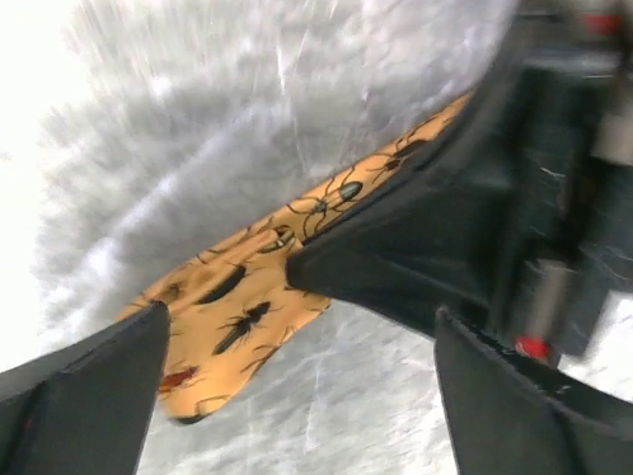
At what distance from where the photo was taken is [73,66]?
167 mm

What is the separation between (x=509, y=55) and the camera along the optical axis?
0.402ft

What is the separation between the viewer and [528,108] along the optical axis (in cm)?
11.5

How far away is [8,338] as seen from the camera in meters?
0.17

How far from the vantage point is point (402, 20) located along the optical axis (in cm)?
20.8

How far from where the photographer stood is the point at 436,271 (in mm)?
162

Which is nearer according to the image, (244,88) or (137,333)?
(137,333)

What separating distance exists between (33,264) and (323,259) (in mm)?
102

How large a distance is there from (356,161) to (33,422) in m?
0.16

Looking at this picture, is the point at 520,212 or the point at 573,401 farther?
the point at 520,212

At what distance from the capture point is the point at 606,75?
0.340 feet

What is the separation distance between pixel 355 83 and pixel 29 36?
0.382ft

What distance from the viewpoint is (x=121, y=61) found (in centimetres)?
17.2

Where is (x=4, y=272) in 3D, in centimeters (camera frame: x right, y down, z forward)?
(-10.8, 1.2, 17.1)

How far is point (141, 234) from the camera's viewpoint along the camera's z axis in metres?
0.19

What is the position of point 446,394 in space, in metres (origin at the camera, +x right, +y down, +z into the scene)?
(0.036, 0.043, 0.134)

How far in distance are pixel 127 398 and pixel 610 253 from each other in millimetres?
121

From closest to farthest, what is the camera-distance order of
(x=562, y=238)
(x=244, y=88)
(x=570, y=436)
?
1. (x=570, y=436)
2. (x=562, y=238)
3. (x=244, y=88)

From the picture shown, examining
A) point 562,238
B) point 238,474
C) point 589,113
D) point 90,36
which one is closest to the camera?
point 589,113

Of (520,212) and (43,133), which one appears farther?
(43,133)

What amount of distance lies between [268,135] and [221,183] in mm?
26

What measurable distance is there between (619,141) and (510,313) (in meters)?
0.06

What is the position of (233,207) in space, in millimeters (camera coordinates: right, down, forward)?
(-33, -12, 197)
